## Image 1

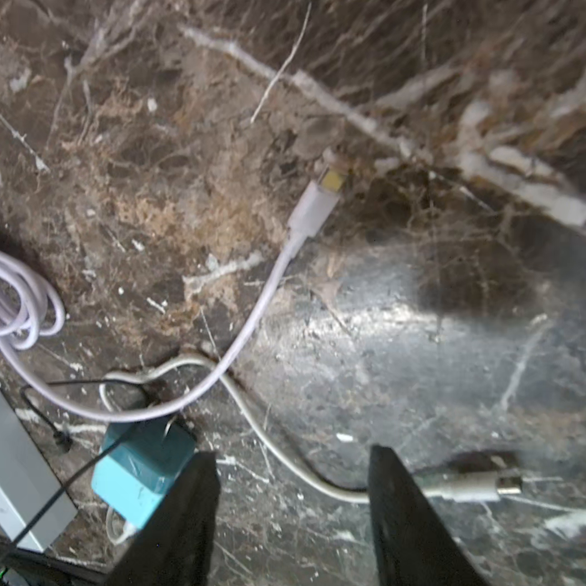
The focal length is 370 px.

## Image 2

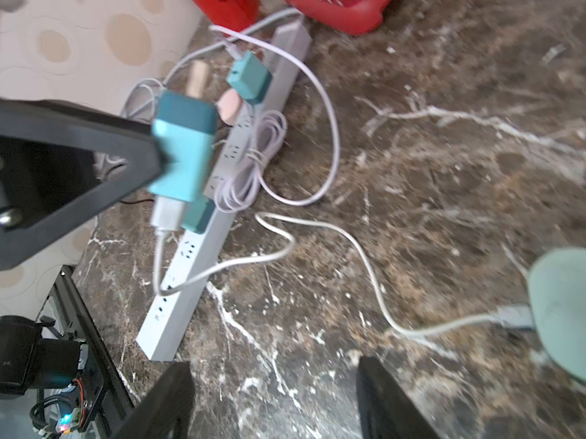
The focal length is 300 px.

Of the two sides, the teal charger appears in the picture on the left.
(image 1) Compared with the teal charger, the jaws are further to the right in the image.
